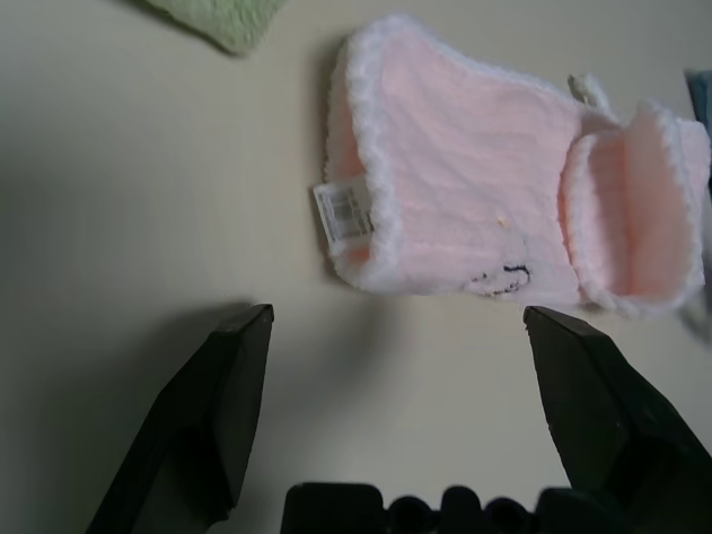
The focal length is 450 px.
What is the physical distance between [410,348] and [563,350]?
9.2cm

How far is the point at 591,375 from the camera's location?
87 mm

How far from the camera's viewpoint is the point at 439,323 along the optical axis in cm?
20.0

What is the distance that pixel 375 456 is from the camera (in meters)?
0.169

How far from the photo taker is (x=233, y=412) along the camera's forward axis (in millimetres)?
88

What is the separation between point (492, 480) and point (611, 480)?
0.146m

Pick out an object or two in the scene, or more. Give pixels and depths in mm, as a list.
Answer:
- towel [469, 211]: 180 mm
- small white tag [343, 211]: 152 mm

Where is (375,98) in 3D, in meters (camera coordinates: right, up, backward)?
(0.006, 0.056, -0.149)

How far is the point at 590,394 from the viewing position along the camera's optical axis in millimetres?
87

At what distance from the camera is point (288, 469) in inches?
5.76

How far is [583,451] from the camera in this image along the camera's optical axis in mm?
87

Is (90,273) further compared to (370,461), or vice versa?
(370,461)

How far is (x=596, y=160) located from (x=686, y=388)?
0.264 meters

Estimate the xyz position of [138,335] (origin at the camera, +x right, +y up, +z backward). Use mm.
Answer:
(-61, -19, -125)

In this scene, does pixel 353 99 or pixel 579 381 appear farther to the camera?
pixel 353 99

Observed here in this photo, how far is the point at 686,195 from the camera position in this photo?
0.713 feet

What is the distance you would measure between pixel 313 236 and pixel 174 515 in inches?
4.24

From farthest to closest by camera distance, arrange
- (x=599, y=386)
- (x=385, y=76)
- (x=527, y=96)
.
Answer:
(x=527, y=96) > (x=385, y=76) > (x=599, y=386)
